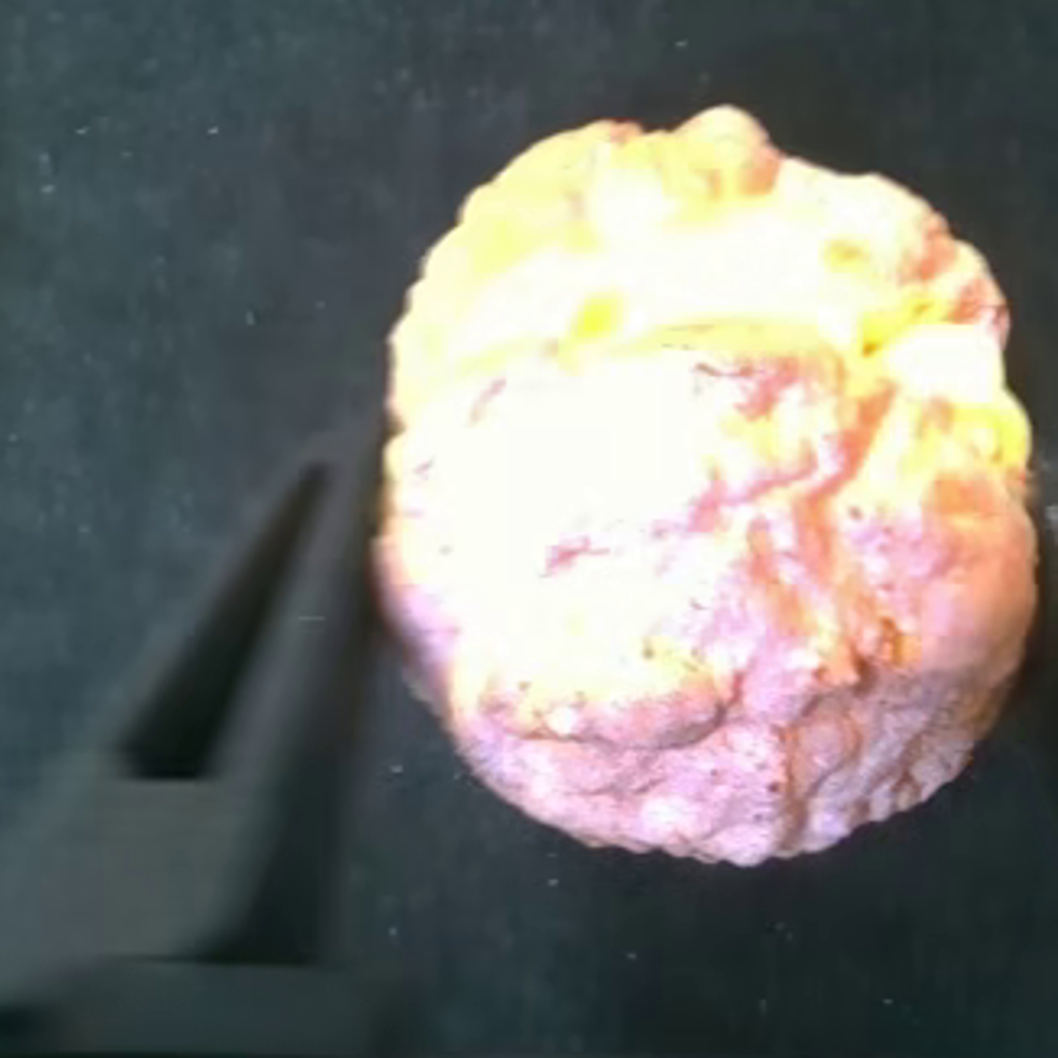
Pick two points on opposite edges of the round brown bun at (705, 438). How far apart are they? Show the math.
Actual span ~ 7.4 cm
Endpoints: (705, 115), (705, 858)
Apparent span = 858 - 115 = 743 px
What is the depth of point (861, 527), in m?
0.09
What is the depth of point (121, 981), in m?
0.06
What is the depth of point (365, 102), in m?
0.13
